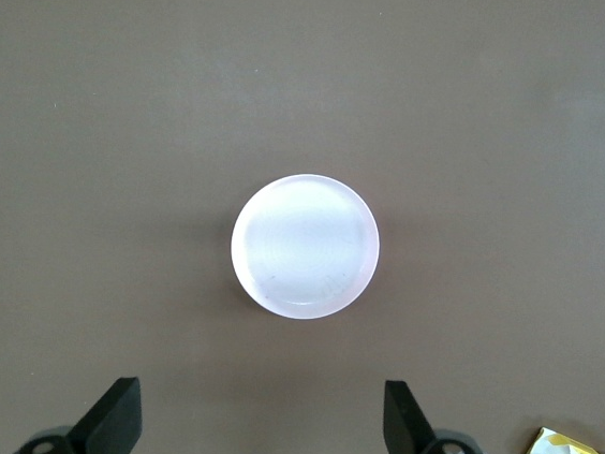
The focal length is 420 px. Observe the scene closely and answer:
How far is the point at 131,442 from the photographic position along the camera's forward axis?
13.7 centimetres

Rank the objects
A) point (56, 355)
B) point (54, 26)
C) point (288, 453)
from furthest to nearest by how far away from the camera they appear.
point (288, 453)
point (56, 355)
point (54, 26)

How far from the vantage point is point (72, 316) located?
1.741 ft

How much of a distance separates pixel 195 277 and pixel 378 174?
269mm

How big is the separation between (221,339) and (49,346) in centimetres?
22.7

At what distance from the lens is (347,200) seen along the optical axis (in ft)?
1.712

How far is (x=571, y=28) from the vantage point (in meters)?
0.520

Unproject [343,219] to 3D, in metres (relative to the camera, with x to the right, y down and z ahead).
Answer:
(0.052, -0.009, 0.531)

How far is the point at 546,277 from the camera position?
57.3 centimetres

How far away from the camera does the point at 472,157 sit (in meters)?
0.537

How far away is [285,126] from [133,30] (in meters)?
0.207

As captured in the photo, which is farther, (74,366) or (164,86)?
(74,366)

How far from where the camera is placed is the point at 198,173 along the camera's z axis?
513mm

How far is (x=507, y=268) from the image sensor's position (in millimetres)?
567

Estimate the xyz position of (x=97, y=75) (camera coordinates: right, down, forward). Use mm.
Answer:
(-242, -178, 485)

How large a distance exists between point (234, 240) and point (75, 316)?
9.27 inches

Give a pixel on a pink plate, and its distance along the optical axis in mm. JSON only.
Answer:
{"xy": [306, 246], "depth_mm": 535}

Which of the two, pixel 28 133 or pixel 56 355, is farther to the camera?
pixel 56 355
